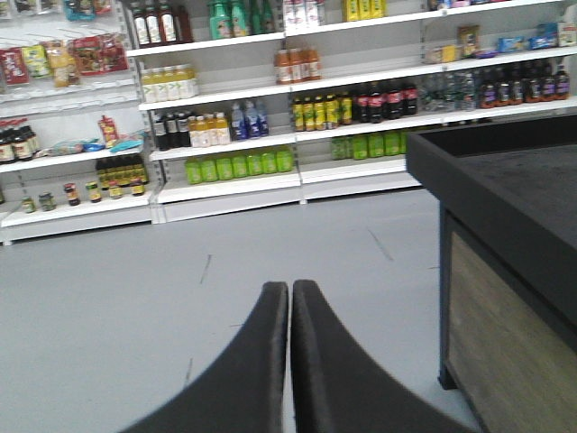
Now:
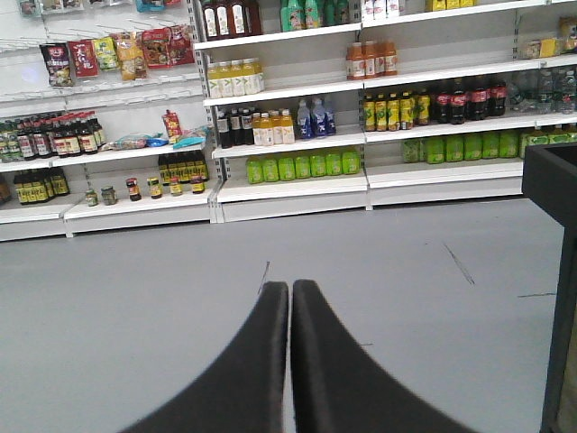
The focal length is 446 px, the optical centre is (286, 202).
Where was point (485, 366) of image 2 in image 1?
[398, 325]
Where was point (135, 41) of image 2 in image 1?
[66, 48]
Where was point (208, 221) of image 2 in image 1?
[150, 222]
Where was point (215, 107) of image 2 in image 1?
[150, 112]
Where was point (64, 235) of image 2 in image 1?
[2, 243]
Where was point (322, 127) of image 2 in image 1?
[255, 128]
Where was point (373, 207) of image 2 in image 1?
[307, 201]
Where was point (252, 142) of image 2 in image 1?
[190, 145]
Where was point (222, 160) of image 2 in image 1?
[161, 162]
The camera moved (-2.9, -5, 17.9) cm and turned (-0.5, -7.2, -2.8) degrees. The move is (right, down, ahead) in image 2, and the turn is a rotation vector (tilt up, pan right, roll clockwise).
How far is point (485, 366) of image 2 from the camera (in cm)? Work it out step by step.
Match in image 1: (398, 325)
Lens distortion: small
With the camera's turn undone = (398, 325) rotated by (0.5, 7.2, 2.8) degrees = (453, 333)
Disparity in y = 333 - 366 = -33 px
Pixels from centre = 333 - 202 = 131 px
Depth = (focal length * move down - pixels from centre * move ahead) / disparity = (446 * (-5) - 131 * 17.9) / (-33) = (-2230 - 2344.9) / (-33) = -4574.9 / (-33) = 138.6 cm
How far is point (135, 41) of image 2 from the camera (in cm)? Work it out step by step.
Match in image 1: (66, 48)
Lens distortion: small
With the camera's turn undone = (66, 48) rotated by (0.5, 7.2, 2.8) degrees = (139, 43)
Disparity in x = 139 - 135 = 4 px, too small to triangulate
Depth: about 270.0 cm
